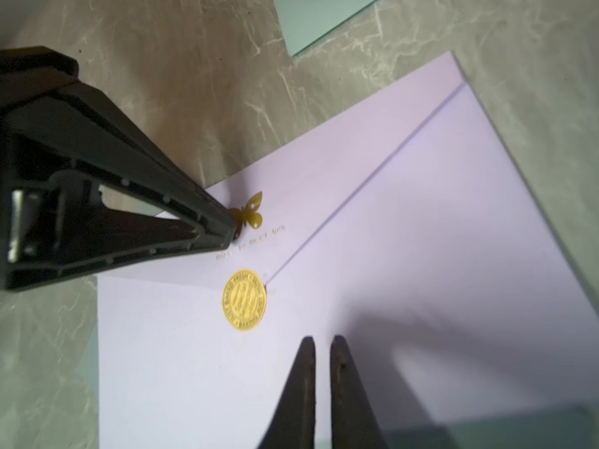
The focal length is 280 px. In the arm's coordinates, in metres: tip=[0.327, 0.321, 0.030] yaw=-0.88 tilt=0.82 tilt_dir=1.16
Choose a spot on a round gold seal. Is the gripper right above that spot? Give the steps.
Round gold seal: pixel (244, 291)
Going straight down, the gripper lands at: (324, 351)
Gap right in the picture ~ -0.049 m
Gap up in the picture ~ 0.015 m
Picture right, in the arm's axes = (cos(yaw), sin(yaw)) = (cos(-0.88), sin(-0.88)) = (0.637, -0.771)
Picture up, in the arm's axes = (-sin(yaw), cos(yaw)) = (0.771, 0.637)
Move = gap right * picture right + gap up * picture up = -0.049 * (0.637, -0.771) + 0.015 * (0.771, 0.637) = (-0.020, 0.047) m
New position = tip + move = (0.327, 0.321) + (-0.020, 0.047) = (0.307, 0.368) m
Distance to move = sqrt((-0.020)**2 + 0.047**2) = 0.051 m
Lined up (within 0.02 m)? 0.051 >= 0.02, so no
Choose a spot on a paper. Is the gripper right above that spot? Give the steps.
Paper: pixel (433, 272)
Going straight down, the gripper lands at: (324, 351)
Gap right in the picture ~ 0.035 m
Gap up in the picture ~ 0.025 m
Picture right, in the arm's axes = (cos(yaw), sin(yaw)) = (cos(-0.88), sin(-0.88)) = (0.637, -0.771)
Picture up, in the arm's axes = (-sin(yaw), cos(yaw)) = (0.771, 0.637)
Move = gap right * picture right + gap up * picture up = 0.035 * (0.637, -0.771) + 0.025 * (0.771, 0.637) = (0.042, -0.011) m
New position = tip + move = (0.327, 0.321) + (0.042, -0.011) = (0.369, 0.310) m
Distance to move = sqrt(0.042**2 + (-0.011)**2) = 0.043 m
Lined up (within 0.02 m)? 0.043 >= 0.02, so no
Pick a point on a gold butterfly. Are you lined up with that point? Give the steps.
Gold butterfly: pixel (244, 215)
Going straight down, the gripper lands at: (324, 351)
Gap right in the picture ~ -0.052 m
Gap up in the picture ~ 0.049 m
Picture right, in the arm's axes = (cos(yaw), sin(yaw)) = (cos(-0.88), sin(-0.88)) = (0.637, -0.771)
Picture up, in the arm's axes = (-sin(yaw), cos(yaw)) = (0.771, 0.637)
Move = gap right * picture right + gap up * picture up = -0.052 * (0.637, -0.771) + 0.049 * (0.771, 0.637) = (0.005, 0.071) m
New position = tip + move = (0.327, 0.321) + (0.005, 0.071) = (0.332, 0.392) m
Distance to move = sqrt(0.005**2 + 0.071**2) = 0.071 m
Lined up (within 0.02 m)? 0.071 >= 0.02, so no
